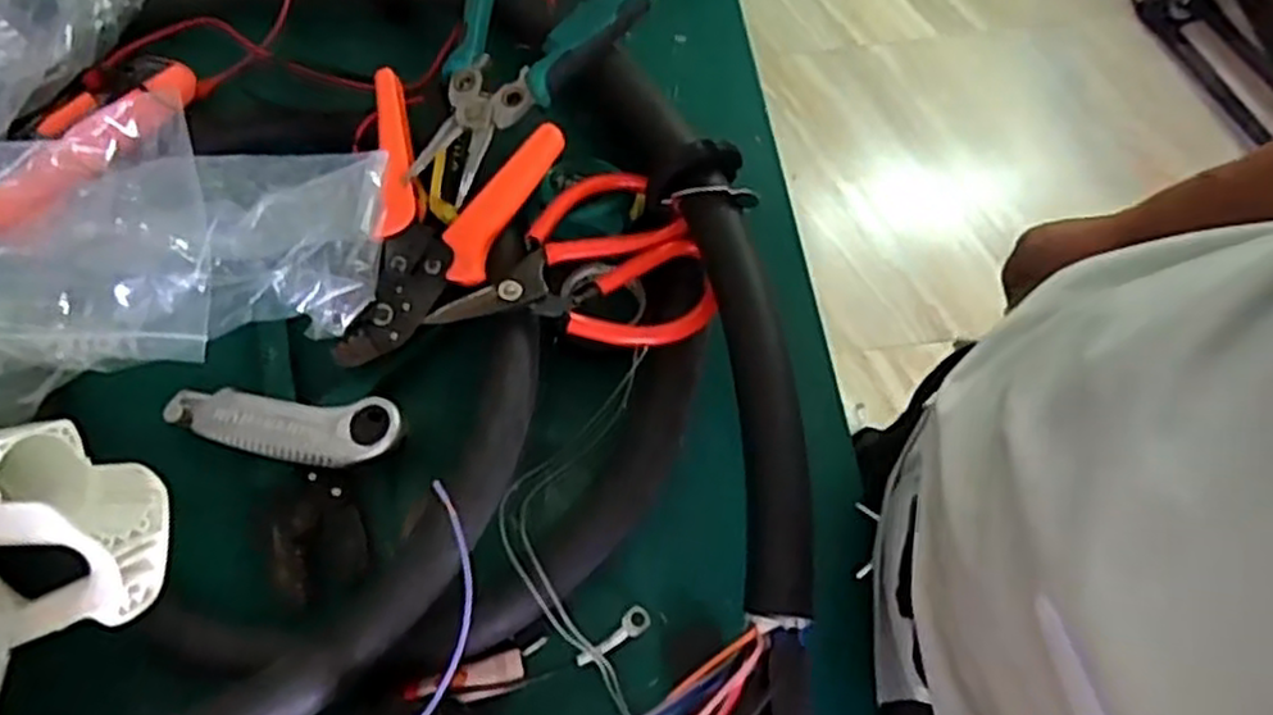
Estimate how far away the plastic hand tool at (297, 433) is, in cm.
50.8
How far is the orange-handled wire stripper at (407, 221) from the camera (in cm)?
54.0
